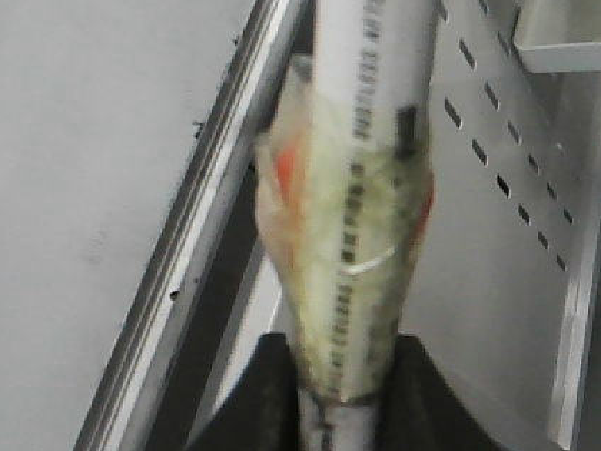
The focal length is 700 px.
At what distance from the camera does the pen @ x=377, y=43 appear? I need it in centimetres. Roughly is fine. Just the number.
8
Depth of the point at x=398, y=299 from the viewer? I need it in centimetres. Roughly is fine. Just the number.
10
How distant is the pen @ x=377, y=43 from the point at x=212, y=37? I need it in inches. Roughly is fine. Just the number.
6
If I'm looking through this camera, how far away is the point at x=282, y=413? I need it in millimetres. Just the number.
90
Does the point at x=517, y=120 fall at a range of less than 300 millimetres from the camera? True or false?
false
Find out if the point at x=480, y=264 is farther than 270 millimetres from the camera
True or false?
true
